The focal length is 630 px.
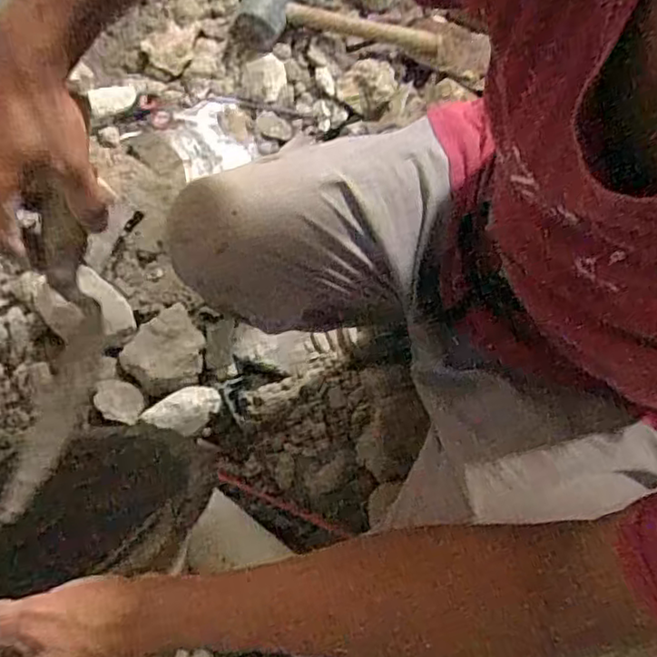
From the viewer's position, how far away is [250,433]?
835 millimetres

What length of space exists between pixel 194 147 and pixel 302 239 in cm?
46.0

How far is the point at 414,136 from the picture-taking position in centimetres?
56.3

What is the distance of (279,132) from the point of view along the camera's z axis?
0.95 meters

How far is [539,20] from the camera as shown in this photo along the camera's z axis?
374 mm

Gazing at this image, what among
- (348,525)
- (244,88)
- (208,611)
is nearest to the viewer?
(208,611)

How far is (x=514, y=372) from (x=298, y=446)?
1.327 ft

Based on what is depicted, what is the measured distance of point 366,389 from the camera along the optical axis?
85.2 centimetres

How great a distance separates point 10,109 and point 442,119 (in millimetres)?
381

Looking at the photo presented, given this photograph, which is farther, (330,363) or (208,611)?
(330,363)

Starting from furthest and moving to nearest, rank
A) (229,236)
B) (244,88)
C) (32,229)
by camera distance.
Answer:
1. (244,88)
2. (229,236)
3. (32,229)

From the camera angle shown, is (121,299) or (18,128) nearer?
(18,128)

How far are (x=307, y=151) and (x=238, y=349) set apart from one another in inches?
14.23

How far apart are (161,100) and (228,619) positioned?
0.77 meters

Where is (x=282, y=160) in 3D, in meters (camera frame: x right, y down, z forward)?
(-0.039, -0.143, 0.535)

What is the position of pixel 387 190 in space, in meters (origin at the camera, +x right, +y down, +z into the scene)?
(0.049, -0.116, 0.528)

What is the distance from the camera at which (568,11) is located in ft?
1.21

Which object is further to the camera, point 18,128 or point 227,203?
point 227,203

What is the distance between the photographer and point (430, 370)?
0.53m

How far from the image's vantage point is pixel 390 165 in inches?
21.14

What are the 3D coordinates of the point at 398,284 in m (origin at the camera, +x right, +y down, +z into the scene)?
(0.061, -0.038, 0.543)

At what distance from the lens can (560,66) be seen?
0.39 m

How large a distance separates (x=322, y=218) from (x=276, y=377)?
1.226ft
